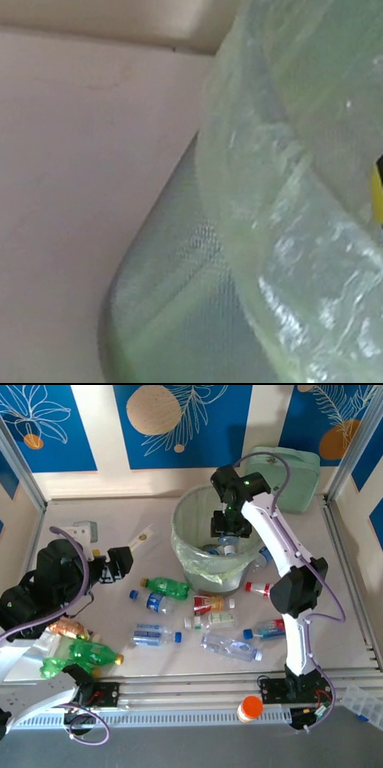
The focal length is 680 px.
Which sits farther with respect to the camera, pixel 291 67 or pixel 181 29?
pixel 181 29

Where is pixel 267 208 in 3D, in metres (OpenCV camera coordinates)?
(0.030, 0.007, 0.284)

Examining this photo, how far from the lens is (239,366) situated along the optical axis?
36.7 cm

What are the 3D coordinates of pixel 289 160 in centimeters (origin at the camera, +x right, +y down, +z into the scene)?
(3.8, -1.2, 27.5)

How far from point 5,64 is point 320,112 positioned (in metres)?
0.314

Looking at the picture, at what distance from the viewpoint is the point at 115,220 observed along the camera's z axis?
1.909ft

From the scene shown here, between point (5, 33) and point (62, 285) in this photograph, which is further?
point (5, 33)

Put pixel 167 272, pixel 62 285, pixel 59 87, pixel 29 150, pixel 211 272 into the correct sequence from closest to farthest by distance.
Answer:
pixel 211 272
pixel 167 272
pixel 62 285
pixel 29 150
pixel 59 87

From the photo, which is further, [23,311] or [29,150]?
[29,150]

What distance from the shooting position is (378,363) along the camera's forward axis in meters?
0.263

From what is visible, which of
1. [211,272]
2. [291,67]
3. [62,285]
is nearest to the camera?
[211,272]

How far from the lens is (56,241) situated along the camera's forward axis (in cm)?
54.1

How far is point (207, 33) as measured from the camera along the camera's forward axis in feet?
2.597

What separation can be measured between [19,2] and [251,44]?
0.438 metres

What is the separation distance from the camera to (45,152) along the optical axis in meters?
0.594

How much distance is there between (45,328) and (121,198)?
5.99 inches

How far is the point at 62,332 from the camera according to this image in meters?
0.495

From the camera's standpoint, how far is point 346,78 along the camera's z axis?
463 millimetres

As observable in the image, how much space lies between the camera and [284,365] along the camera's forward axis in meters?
0.298

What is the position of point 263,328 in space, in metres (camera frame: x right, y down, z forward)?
(0.031, 0.061, 0.302)

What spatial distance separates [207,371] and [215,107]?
157mm

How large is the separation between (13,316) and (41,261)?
56mm

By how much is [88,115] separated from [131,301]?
25.1 centimetres
